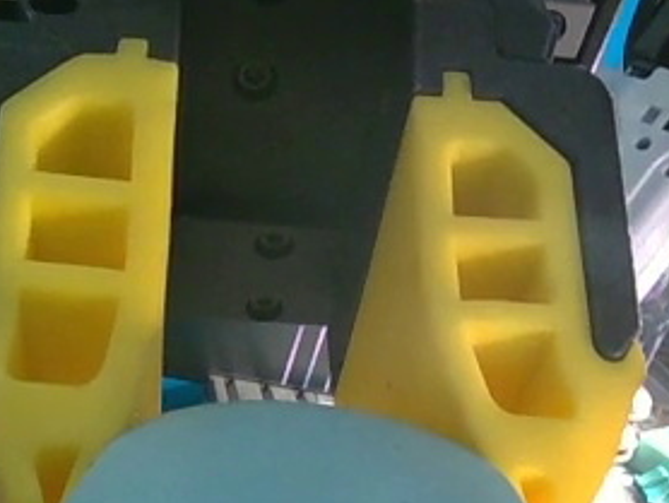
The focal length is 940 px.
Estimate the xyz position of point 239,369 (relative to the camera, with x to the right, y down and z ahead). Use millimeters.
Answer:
(-76, 94, 739)

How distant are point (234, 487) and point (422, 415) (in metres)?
0.037

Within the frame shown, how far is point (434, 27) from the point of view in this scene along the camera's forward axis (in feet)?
0.404

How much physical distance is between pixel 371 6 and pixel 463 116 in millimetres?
26

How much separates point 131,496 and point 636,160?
387 mm

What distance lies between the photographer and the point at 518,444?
97 millimetres

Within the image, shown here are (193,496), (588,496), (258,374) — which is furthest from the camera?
(258,374)

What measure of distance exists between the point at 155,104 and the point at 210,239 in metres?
0.048

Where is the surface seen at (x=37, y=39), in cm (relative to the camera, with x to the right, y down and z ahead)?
(-3.5, -2.5, 11.1)

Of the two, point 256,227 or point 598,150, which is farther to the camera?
point 256,227

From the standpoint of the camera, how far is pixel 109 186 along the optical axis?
0.339 feet

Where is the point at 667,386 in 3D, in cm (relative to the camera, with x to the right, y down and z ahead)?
(37.2, 15.2, 105.9)

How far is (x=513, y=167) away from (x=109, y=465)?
0.064m

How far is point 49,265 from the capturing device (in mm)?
97

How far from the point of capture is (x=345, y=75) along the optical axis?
0.139m

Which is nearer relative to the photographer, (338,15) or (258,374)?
(338,15)

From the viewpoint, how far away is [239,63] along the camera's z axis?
0.137 metres

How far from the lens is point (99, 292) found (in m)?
0.097

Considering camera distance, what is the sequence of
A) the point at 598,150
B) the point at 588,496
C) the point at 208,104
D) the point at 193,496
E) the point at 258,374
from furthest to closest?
the point at 258,374 > the point at 208,104 > the point at 598,150 > the point at 588,496 > the point at 193,496

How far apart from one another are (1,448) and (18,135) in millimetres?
36

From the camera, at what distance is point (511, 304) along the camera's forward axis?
106 millimetres

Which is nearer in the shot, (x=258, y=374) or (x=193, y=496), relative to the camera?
(x=193, y=496)

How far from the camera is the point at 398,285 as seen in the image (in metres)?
0.115
